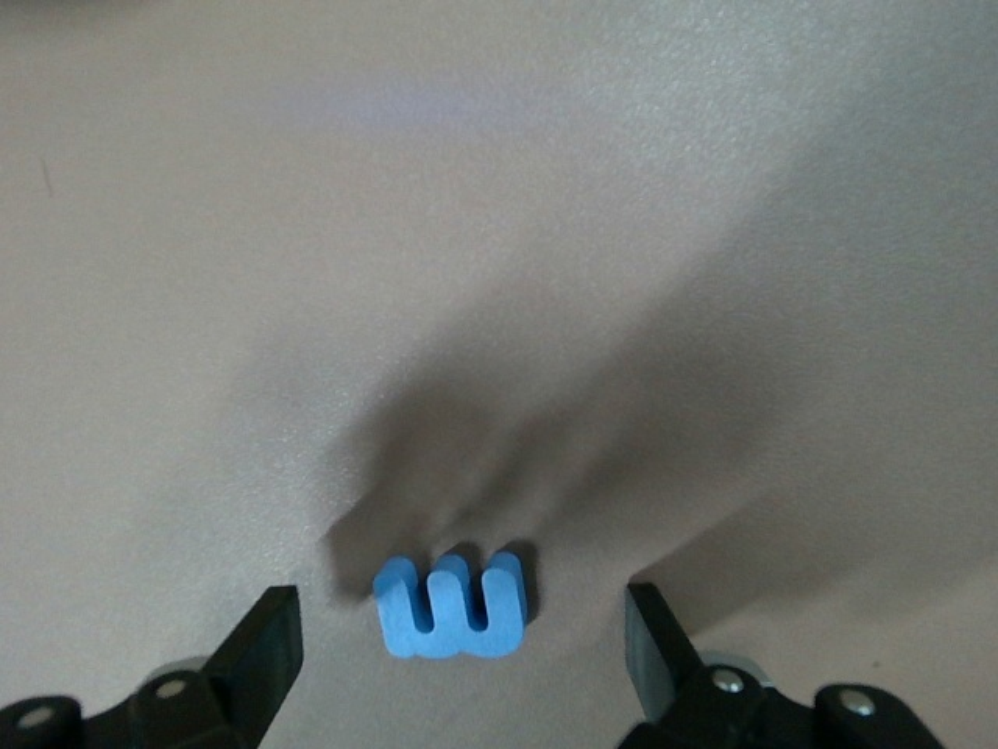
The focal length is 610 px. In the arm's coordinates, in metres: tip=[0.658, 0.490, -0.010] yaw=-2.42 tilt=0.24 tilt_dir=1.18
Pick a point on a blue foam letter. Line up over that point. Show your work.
Blue foam letter: at (452, 607)
Spot straight below the gripper: (463, 596)
Error right in the picture ≈ 0.002 m
Error up in the picture ≈ 0.009 m
Picture right, in the arm's axes = (cos(yaw), sin(yaw)) = (cos(-2.42), sin(-2.42)) = (-0.751, -0.661)
Picture up, in the arm's axes = (-sin(yaw), cos(yaw)) = (0.661, -0.751)
Move = error right × picture right + error up × picture up = 0.002 × (-0.751, -0.661) + 0.009 × (0.661, -0.751) = (0.004, -0.008) m
New position = tip + move = (0.658, 0.490) + (0.004, -0.008) = (0.662, 0.482) m
Length of the move = √(0.004² + (-0.008)²) = 0.009 m
Lined up to begin with (within 0.02 m)? 0.009 < 0.02, so yes
